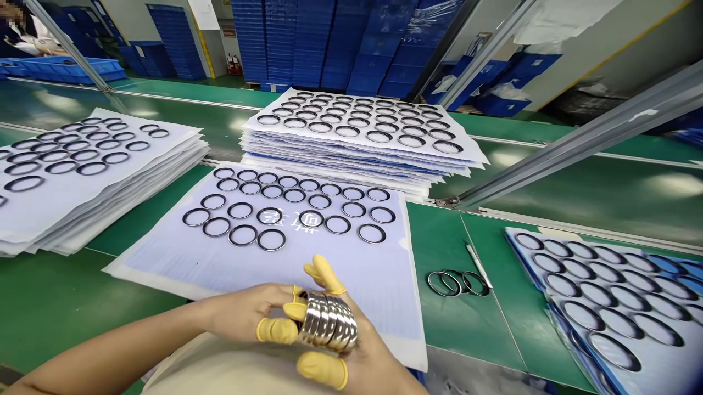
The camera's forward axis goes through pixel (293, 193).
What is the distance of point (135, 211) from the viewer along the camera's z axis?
49.3cm

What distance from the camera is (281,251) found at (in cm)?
32.7

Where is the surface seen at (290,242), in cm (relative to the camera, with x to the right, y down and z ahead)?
(-0.6, 12.7, 34.0)

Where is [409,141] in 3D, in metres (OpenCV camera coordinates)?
(0.241, -0.145, 0.362)

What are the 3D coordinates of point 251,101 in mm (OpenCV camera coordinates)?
(-279, -808, 1141)

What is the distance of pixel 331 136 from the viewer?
372 millimetres

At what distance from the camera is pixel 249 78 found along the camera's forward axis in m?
3.635

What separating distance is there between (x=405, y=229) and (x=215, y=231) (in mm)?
397

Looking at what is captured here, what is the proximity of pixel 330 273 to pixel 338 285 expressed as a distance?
18 millimetres

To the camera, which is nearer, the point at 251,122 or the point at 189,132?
the point at 251,122

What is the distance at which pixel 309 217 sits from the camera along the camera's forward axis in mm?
385

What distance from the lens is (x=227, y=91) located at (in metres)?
1.301

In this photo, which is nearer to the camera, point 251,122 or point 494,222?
point 251,122

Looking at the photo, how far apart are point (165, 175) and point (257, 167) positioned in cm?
28.7

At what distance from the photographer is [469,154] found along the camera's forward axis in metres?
0.346

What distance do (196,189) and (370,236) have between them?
0.430 metres

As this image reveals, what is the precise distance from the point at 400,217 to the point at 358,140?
0.244m

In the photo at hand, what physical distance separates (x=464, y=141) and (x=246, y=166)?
1.701 feet

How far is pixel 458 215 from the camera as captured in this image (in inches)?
19.94

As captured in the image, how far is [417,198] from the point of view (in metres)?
0.480
